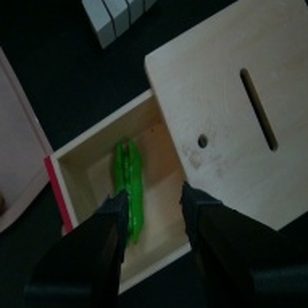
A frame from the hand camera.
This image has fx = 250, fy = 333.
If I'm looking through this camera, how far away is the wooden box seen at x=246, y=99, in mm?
Depth: 231 mm.
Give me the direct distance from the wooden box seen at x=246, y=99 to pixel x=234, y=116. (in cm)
1.6 cm or so.
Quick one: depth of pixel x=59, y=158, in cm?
Approximately 22.7 cm.
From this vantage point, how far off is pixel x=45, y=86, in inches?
Somewhere near 12.4 in.
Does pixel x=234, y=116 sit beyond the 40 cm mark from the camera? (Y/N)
N
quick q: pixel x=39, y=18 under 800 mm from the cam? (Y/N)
Y
